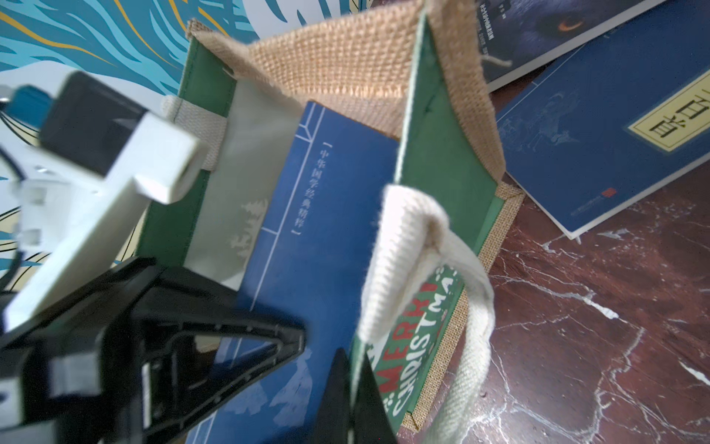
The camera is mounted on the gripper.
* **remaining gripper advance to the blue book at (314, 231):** 50 mm
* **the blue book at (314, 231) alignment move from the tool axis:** left: 19 mm, then up: 24 mm
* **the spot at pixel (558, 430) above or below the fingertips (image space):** below
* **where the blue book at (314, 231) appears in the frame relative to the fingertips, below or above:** above
